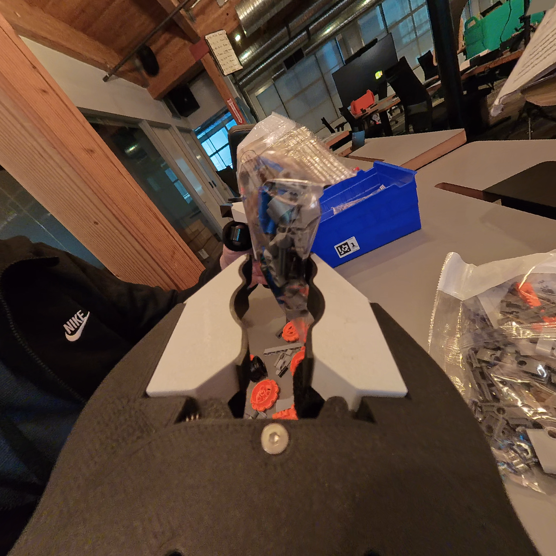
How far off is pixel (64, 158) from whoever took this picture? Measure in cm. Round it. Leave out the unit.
57

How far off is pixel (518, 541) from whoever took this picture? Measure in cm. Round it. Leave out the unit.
4

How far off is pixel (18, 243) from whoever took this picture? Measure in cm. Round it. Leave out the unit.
34

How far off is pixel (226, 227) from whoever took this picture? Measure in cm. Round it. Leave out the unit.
27

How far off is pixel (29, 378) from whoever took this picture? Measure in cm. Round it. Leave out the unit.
26

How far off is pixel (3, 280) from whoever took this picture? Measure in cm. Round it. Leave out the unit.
28

